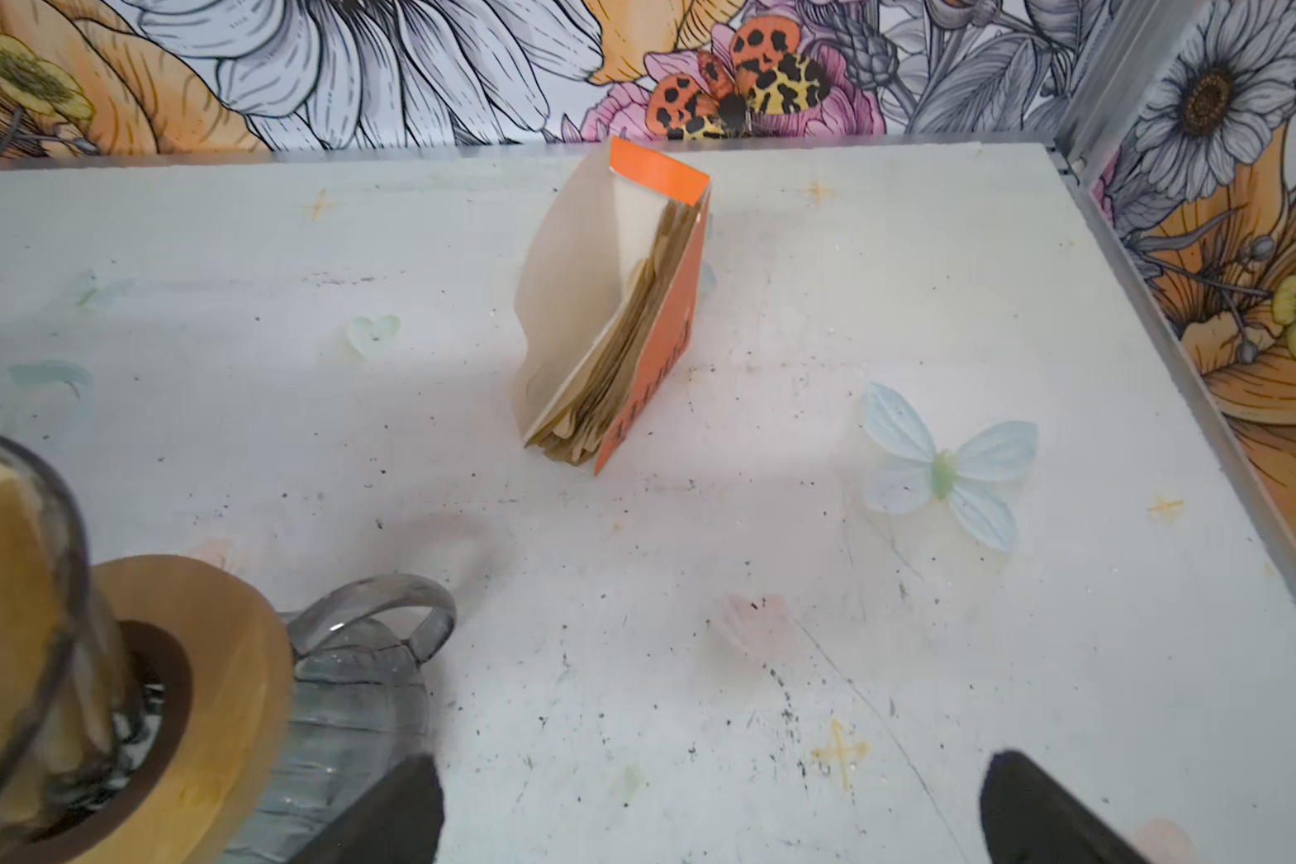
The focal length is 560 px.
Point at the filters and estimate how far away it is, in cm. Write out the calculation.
Pixel: (621, 353)
Edges: (552, 458), (657, 153)
Apparent size = √((657 - 552)² + (458 - 153)²) = 323 px
Real size ≈ 15.9 cm
Depth = focal length · real size / apparent size = 560 · 15.9 / 323 = 27.6 cm
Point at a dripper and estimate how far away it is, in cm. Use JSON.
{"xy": [218, 679], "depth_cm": 15.8}
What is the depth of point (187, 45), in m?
0.408
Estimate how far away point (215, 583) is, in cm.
17.1
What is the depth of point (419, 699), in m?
0.242
